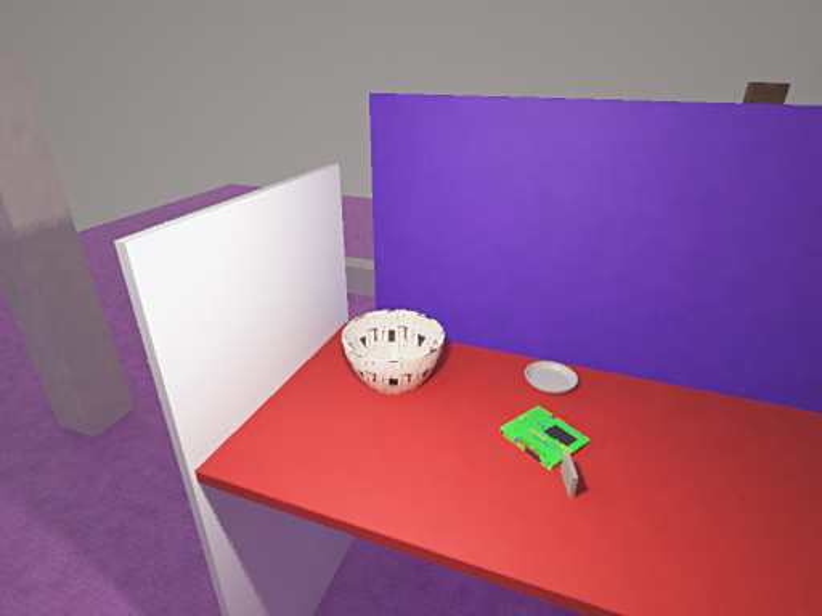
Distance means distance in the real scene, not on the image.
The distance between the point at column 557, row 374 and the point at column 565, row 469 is 12.4 inches.
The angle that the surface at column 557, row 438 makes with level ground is 1 deg.
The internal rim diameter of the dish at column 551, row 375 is 4.1 inches.
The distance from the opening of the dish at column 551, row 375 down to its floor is 0.6 inches.
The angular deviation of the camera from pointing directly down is 63 deg.
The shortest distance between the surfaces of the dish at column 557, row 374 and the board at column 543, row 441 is 2.0 inches.
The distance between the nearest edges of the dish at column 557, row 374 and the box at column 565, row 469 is 8.2 inches.
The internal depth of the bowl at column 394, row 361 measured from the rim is 4.4 inches.
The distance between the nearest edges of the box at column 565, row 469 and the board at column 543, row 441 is 0.4 inches.
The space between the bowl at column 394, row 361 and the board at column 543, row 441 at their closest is 7.2 inches.
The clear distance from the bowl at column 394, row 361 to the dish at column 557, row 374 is 7.8 inches.
